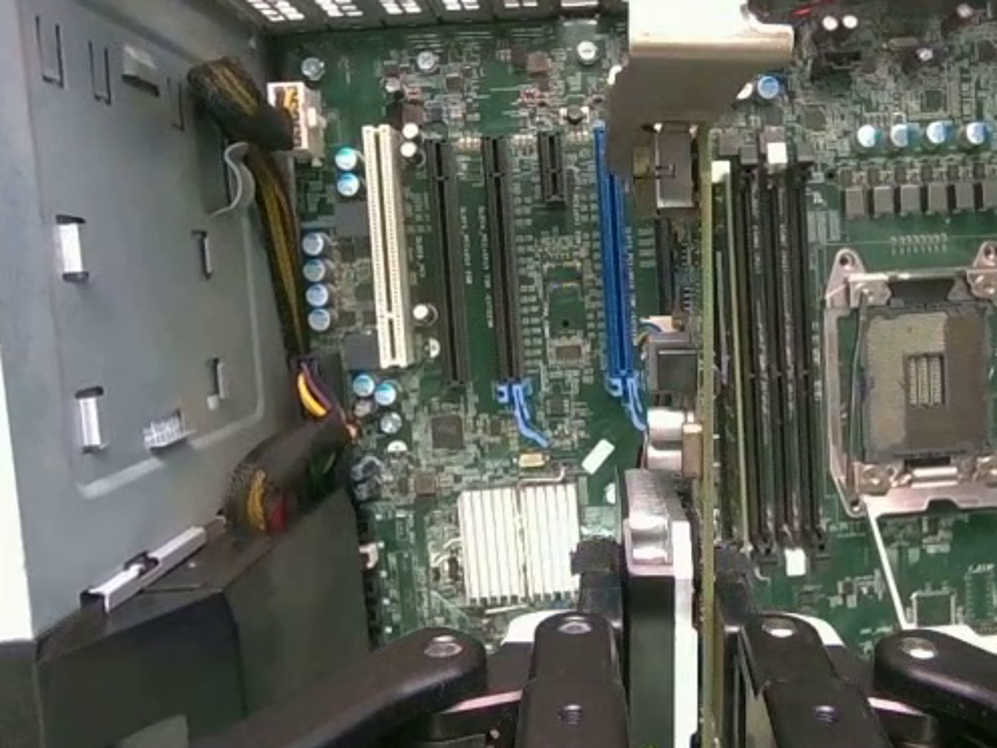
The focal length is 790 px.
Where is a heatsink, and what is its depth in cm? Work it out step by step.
Location: (515, 543)
Edges: (516, 483), (524, 601)
Size in pixels = sqrt((524 - 516)^2 + (601 - 483)^2) = 118 px
Real size ≈ 4.5 cm
Depth = focal length * real size / size in pixels = 790 * 4.5 / 118 = 30.1 cm
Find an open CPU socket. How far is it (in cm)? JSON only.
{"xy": [927, 366], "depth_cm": 30.1}
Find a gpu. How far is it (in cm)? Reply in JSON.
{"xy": [666, 568], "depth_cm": 13.1}
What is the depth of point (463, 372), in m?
0.294
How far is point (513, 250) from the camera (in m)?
0.293
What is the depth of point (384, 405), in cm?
29.5
